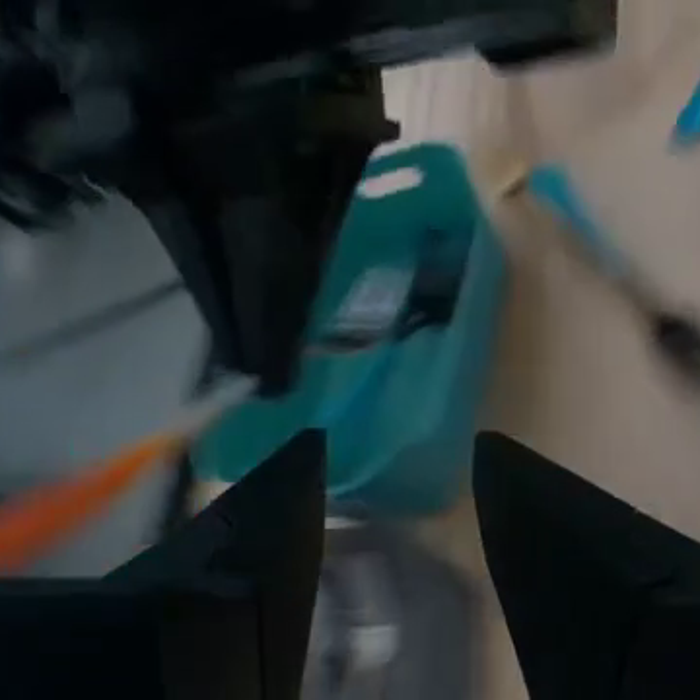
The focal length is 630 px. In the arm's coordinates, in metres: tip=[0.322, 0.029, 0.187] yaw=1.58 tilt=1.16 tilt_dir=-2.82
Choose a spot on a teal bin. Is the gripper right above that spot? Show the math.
Teal bin: pixel (391, 397)
Spot straight below the gripper: (694, 689)
Offset right in the image ≈ -0.115 m
Offset up in the image ≈ 0.177 m
Image right, in the arm's axes = (cos(yaw), sin(yaw)) = (cos(1.58), sin(1.58)) = (-0.009, 1.000)
Image up, in the arm's axes = (-sin(yaw), cos(yaw)) = (-1.000, -0.009)
Move = offset right · image right + offset up · image up = -0.115 · (-0.009, 1.000) + 0.177 · (-1.000, -0.009) = (-0.176, -0.117) m
Target = tip + move = (0.322, 0.029) + (-0.176, -0.117) = (0.146, -0.088) m
Length of the move = √((-0.176)² + (-0.117)²) = 0.211 m
Lined up (within 0.02 m)? 0.211 ≥ 0.02, so no
